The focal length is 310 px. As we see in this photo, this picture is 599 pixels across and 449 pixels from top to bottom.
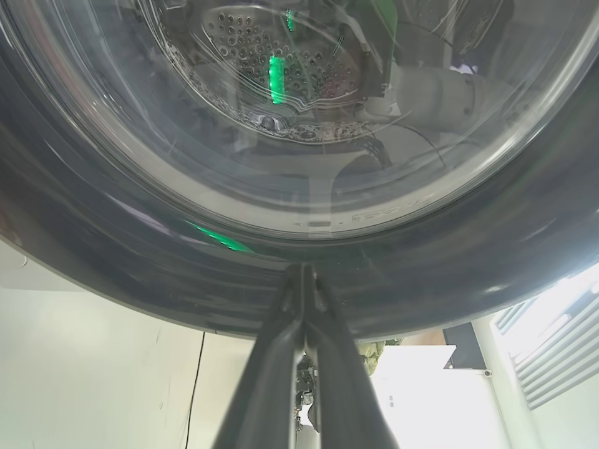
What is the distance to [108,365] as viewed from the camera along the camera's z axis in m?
0.62

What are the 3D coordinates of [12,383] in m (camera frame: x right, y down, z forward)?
(-0.399, 0.221, 0.410)

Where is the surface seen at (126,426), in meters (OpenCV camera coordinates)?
(-0.381, 0.447, 0.669)

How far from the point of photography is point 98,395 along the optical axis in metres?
0.59

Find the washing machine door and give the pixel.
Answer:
[87, 249]

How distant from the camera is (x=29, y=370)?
43.8 cm

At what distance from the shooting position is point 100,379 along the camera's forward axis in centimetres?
60.0

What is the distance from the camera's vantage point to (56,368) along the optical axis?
49.2 cm

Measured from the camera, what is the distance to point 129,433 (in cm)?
68.1

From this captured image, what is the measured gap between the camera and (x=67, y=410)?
1.660 feet

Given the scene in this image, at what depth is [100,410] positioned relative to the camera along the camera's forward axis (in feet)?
1.94
